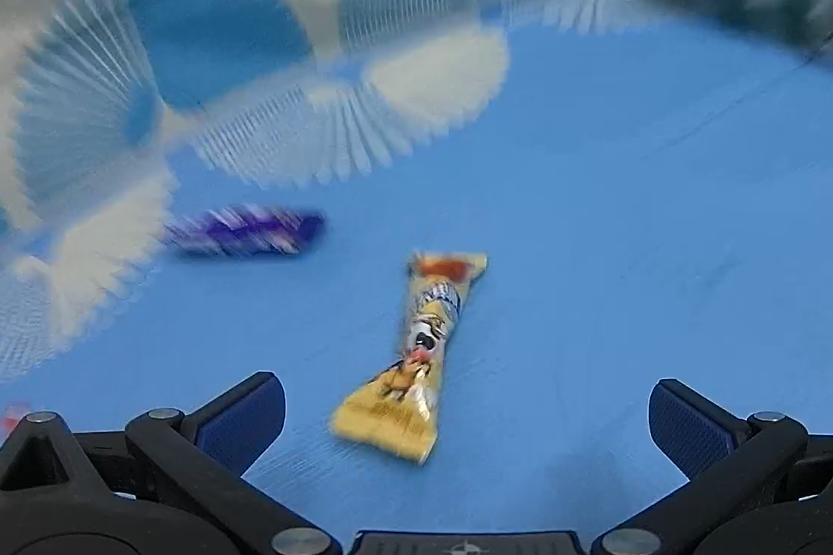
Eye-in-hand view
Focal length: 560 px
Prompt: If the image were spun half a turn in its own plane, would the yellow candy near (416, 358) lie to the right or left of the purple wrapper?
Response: Left.

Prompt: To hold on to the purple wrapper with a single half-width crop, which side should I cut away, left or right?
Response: Right.

